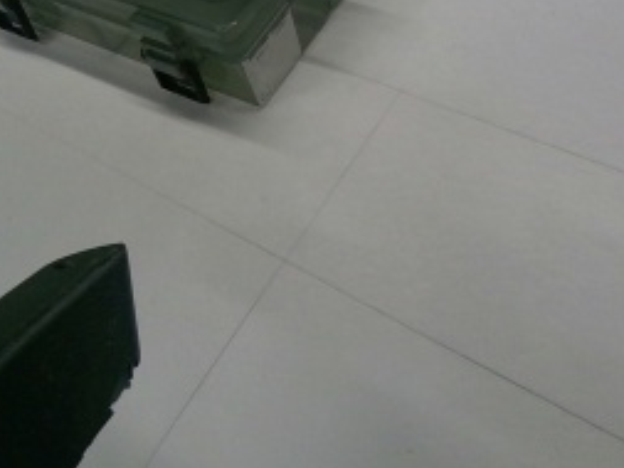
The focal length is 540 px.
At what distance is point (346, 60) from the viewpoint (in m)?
0.25

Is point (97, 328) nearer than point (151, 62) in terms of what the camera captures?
Yes

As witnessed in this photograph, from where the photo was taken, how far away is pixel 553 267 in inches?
7.43

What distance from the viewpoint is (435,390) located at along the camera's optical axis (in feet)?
0.59

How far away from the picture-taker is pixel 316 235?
0.21 m

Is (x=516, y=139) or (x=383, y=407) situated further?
(x=516, y=139)

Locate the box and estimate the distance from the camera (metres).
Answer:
(159, 3), 0.220 metres

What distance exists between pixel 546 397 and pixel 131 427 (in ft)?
0.47

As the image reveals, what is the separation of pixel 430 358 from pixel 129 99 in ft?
0.62

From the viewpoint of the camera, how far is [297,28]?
0.24 m

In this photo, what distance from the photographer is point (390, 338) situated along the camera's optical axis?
19.0 cm

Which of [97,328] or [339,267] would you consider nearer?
[97,328]

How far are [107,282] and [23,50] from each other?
272 mm

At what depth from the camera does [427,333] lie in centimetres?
18.8

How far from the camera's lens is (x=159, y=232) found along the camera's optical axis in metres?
0.23

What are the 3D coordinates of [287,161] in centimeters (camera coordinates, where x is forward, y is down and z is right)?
(23.2, -3.1, -1.0)

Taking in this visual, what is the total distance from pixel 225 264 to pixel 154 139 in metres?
0.08

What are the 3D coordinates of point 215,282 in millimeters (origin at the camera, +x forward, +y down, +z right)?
(214, 19, -37)
